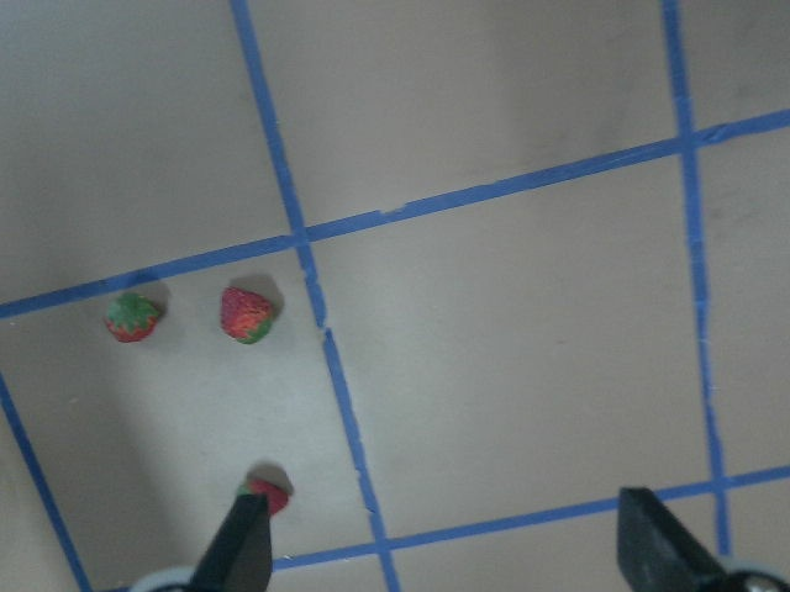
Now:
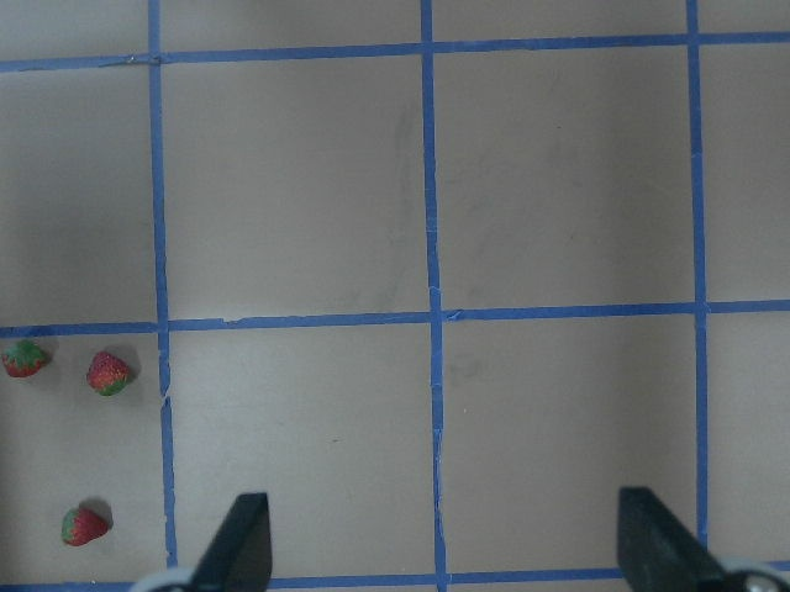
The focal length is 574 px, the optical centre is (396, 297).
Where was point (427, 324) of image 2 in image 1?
[676, 157]
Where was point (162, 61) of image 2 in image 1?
out of view
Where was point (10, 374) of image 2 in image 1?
[121, 340]
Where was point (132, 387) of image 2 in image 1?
[279, 325]
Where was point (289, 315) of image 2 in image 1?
[471, 185]
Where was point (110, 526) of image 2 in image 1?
[291, 493]
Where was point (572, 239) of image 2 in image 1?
out of view
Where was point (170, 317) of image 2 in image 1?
[308, 223]
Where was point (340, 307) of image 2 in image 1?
[542, 159]
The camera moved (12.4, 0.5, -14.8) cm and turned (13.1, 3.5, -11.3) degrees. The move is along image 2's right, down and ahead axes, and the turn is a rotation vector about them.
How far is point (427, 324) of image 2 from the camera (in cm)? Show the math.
Match in image 1: (676, 157)
Lens distortion: small
Corrected for the turn = (676, 157) rotated by (-13.1, -3.5, 11.3) degrees = (638, 343)
Shift in x = 638 - 427 = 211 px
Pixels from centre = 638 - 396 = 242 px
Depth = (focal length * move right - pixels from centre * move ahead) / shift = (574 * 12.4 - 242 * (-14.8)) / 211 = (7117.6 - (-3581.6)) / 211 = 10699.2 / 211 = 50.7 cm
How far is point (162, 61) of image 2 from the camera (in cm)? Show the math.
Match in image 1: out of view, so can't triangulate
Estimated depth: about 50.5 cm
